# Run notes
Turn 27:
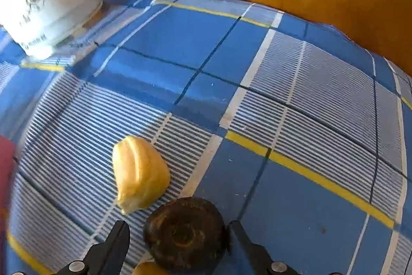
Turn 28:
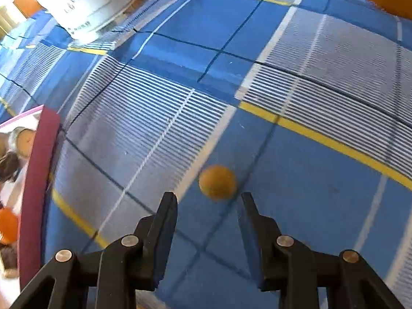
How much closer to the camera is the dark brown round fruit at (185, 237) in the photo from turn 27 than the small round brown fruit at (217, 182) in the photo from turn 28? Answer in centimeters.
3.2
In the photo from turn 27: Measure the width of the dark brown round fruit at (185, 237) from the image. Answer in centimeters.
4.4
